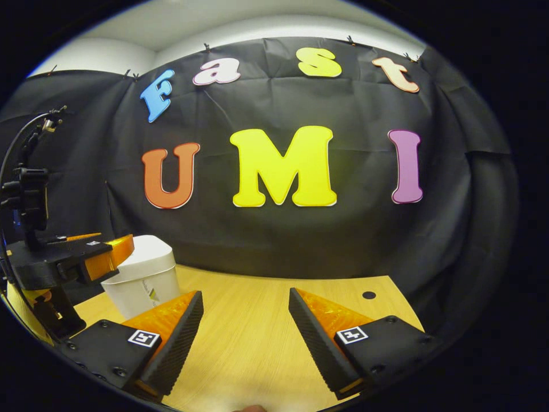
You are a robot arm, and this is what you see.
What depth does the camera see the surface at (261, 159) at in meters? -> Approximately 0.619 m
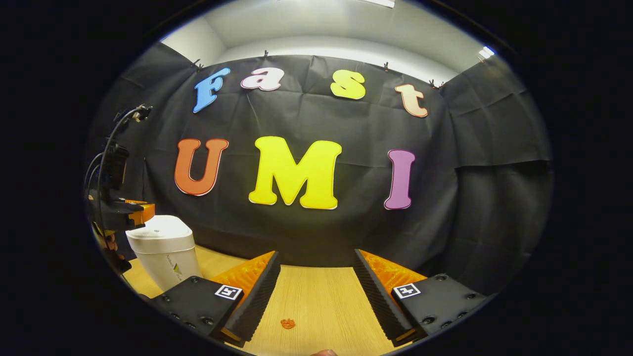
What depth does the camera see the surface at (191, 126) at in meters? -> Approximately 0.600 m
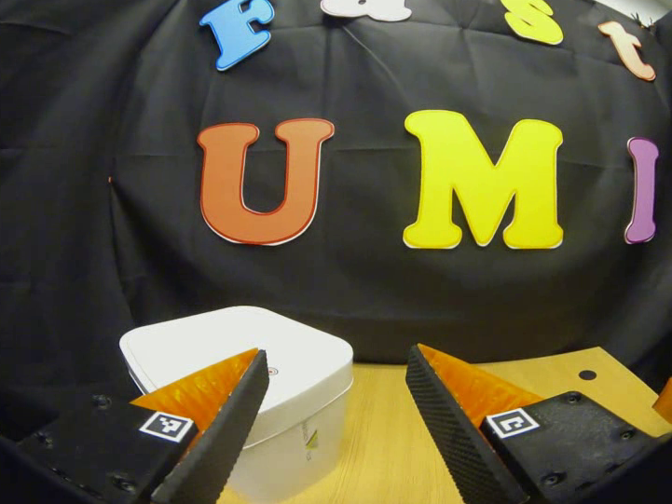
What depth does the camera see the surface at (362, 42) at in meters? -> Approximately 0.505 m
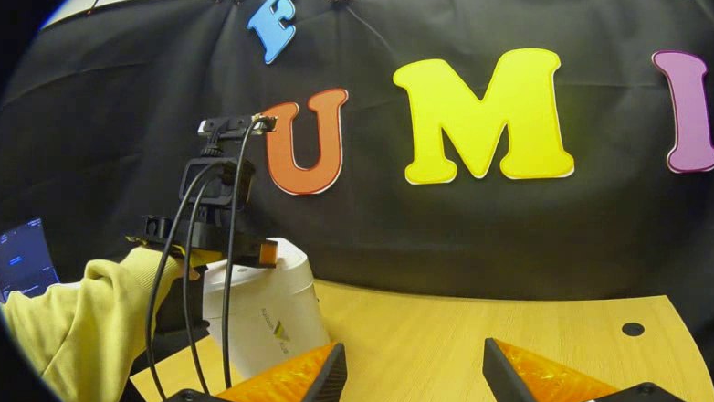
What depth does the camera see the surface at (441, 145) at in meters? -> Approximately 0.595 m
